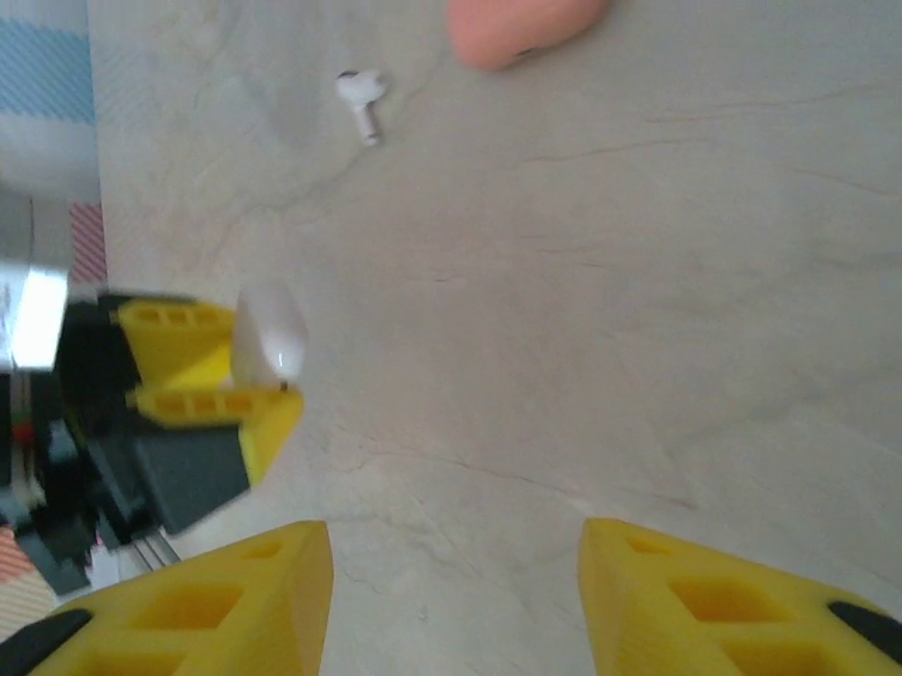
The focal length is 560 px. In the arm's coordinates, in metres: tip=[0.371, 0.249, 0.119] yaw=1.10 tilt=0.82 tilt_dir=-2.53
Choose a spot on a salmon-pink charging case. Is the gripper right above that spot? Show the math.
Salmon-pink charging case: pixel (493, 31)
Spot straight below the gripper: (691, 424)
Error right in the image ≈ -0.058 m
Error up in the image ≈ 0.125 m
Image right, in the arm's axes = (cos(yaw), sin(yaw)) = (cos(1.10), sin(1.10)) = (0.454, 0.891)
Image up, in the arm's axes = (-sin(yaw), cos(yaw)) = (-0.891, 0.454)
Move = error right × image right + error up × image up = -0.058 × (0.454, 0.891) + 0.125 × (-0.891, 0.454) = (-0.138, 0.005) m
Goal = tip + move = (0.371, 0.249) + (-0.138, 0.005) = (0.233, 0.254) m
Distance to move = √((-0.138)² + 0.005²) = 0.138 m
Lined up (within 0.02 m)? 0.138 ≥ 0.02, so no
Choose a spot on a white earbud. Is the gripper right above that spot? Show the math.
White earbud: pixel (364, 88)
Spot straight below the gripper: (691, 424)
Error right in the image ≈ -0.138 m
Error up in the image ≈ 0.130 m
Image right, in the arm's axes = (cos(yaw), sin(yaw)) = (cos(1.10), sin(1.10)) = (0.454, 0.891)
Image up, in the arm's axes = (-sin(yaw), cos(yaw)) = (-0.891, 0.454)
Move = error right × image right + error up × image up = -0.138 × (0.454, 0.891) + 0.130 × (-0.891, 0.454) = (-0.178, -0.064) m
Goal = tip + move = (0.371, 0.249) + (-0.178, -0.064) = (0.193, 0.185) m
Distance to move = √((-0.178)² + (-0.064)²) = 0.189 m
Lined up (within 0.02 m)? 0.189 ≥ 0.02, so no
